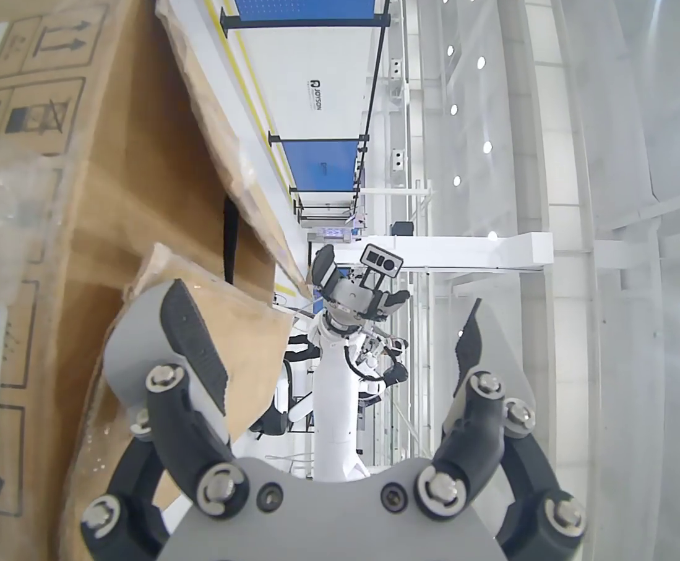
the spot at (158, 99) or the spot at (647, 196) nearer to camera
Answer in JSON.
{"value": "spot at (158, 99)"}
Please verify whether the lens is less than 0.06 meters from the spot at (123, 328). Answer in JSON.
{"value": false}
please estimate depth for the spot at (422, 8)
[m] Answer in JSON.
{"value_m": 6.68}
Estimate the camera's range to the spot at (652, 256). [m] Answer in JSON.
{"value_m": 3.74}
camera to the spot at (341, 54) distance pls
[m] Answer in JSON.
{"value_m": 2.25}
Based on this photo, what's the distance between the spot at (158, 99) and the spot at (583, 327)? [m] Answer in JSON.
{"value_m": 5.72}
